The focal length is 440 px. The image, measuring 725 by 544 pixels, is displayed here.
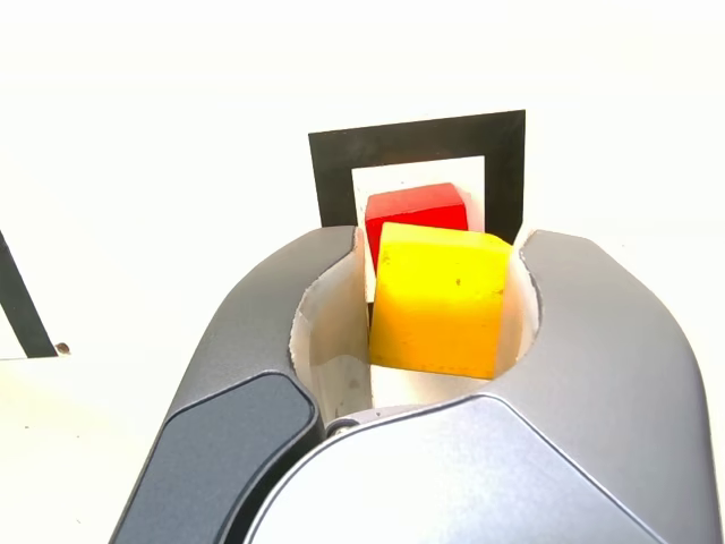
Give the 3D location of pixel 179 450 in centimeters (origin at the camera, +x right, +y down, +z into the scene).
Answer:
(-2.6, 2.6, 6.4)

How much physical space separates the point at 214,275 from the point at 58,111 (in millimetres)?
105

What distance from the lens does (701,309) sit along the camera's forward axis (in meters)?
0.225

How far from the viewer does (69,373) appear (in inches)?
10.42

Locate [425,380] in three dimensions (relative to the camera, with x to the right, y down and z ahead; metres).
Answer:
(0.038, 0.061, 0.251)

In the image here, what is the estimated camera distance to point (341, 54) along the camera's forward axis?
0.190m

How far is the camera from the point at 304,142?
205 millimetres

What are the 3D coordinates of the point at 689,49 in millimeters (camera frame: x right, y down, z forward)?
(137, -92, 182)

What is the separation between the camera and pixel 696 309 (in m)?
0.225

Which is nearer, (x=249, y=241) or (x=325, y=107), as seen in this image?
(x=325, y=107)

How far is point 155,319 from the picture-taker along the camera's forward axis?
24.6 centimetres

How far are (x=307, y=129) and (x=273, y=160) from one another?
2.2 centimetres

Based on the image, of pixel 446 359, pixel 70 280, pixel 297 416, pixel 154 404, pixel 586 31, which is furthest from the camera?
pixel 154 404

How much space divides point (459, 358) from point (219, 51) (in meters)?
0.168

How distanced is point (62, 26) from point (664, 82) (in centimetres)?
26.1

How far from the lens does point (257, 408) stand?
68mm

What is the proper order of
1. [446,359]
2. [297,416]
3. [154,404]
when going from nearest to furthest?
1. [297,416]
2. [446,359]
3. [154,404]

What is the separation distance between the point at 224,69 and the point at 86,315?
0.157m

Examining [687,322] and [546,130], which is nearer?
[546,130]

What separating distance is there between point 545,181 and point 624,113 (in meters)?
0.042

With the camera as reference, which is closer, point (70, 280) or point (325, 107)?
point (325, 107)

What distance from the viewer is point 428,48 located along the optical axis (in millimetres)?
187

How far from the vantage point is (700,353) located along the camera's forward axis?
9.27 inches
